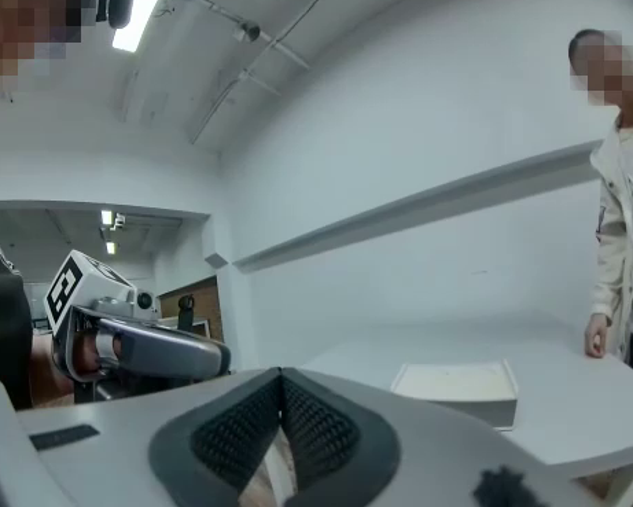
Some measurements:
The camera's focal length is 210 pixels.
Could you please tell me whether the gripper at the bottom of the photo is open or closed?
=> Closed, with its tips touching.
nearer the camera? pixel (348,154) or the box at (457,385)
Format: JSON
=> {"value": "box at (457,385)"}
Are the camera and pixel (186,138) less than 100 centimeters apart? Format: JSON
=> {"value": false}
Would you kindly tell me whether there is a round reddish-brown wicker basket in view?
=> No, there is no wicker basket in view.
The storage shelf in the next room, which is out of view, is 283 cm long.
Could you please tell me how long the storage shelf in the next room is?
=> 283 cm
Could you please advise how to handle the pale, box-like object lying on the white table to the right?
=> Grip opposite sides gently and keep it level.
